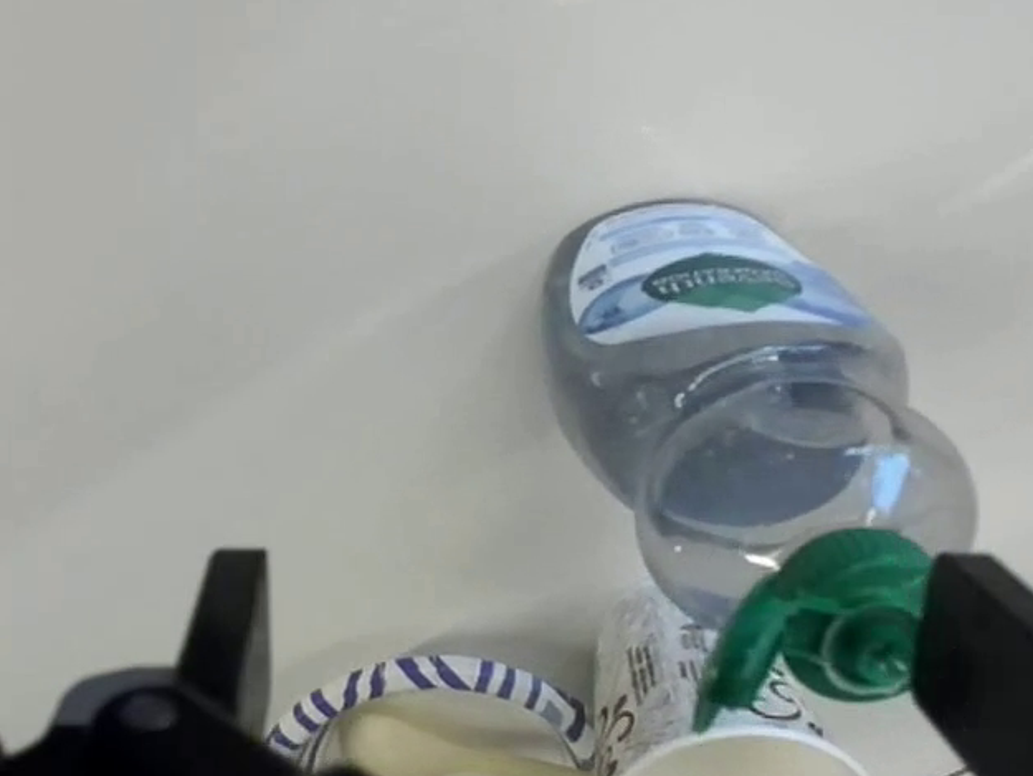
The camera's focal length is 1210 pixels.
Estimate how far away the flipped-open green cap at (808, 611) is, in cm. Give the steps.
Actual span ≈ 2.5 cm
Opposite edges: (798, 549), (822, 696)
Span in pixels = √((822 - 798)² + (696 - 549)²) = 149 px
Distance = focal length · actual span / span in pixels = 1210 · 2.5 / 149 = 20.3 cm
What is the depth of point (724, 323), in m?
0.282
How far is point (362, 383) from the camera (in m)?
0.420
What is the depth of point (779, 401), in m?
0.243
